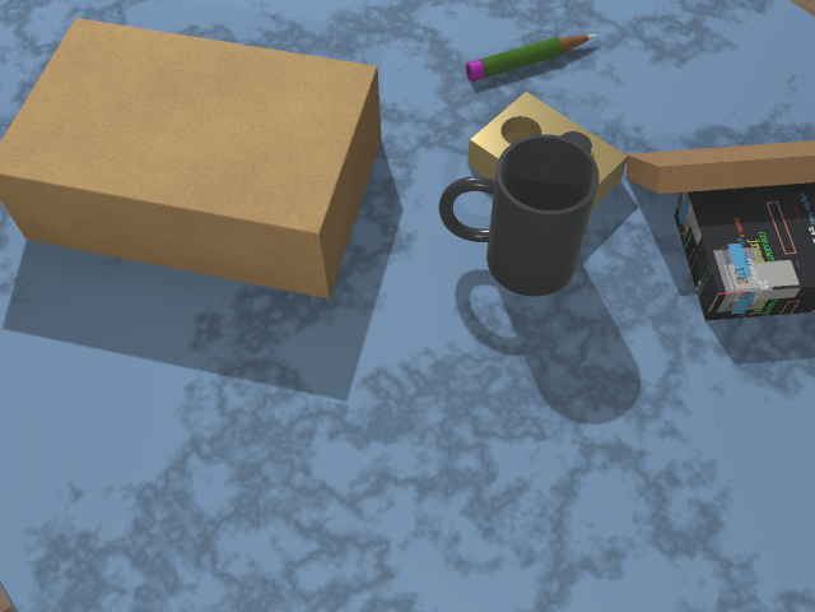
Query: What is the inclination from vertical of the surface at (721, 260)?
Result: ~90 degrees
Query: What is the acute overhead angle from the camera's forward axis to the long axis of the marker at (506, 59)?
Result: ~70 degrees
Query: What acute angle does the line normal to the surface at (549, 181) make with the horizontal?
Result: ~0 degrees
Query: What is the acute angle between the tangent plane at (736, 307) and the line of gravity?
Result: ~0 degrees
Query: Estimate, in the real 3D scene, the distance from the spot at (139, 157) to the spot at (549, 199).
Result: ~11.4 in
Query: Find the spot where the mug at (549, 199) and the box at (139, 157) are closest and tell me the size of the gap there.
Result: ~2.6 in
